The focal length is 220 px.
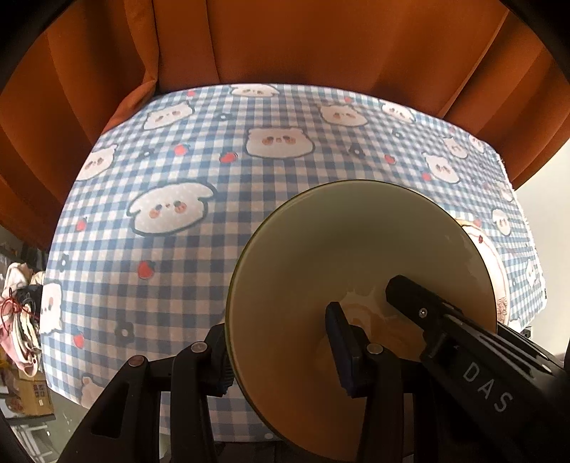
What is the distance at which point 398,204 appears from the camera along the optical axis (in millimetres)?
107

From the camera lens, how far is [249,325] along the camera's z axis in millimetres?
88

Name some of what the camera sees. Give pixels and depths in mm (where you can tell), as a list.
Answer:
- plates [495, 271]
- checked tablecloth [178, 160]: 272 mm

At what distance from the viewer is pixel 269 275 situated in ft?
0.334

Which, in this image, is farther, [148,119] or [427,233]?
[148,119]

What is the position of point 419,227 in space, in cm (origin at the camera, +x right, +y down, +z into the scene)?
(7.4, -1.2, 10.7)

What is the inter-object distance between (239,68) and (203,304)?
45.5 cm

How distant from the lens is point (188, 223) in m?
0.237

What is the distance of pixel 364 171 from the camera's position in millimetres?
303

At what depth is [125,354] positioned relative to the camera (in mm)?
170

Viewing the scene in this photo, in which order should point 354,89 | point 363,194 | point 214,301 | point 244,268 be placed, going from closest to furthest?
point 244,268
point 363,194
point 214,301
point 354,89

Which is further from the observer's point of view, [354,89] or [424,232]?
[354,89]

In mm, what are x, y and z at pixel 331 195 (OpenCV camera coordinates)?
(23, -28, 110)

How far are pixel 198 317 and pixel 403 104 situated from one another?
25.04 inches

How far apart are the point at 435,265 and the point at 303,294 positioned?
81mm

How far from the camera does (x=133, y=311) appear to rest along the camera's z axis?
191mm

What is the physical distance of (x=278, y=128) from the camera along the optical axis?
0.320 m

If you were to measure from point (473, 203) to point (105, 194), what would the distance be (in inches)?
26.57
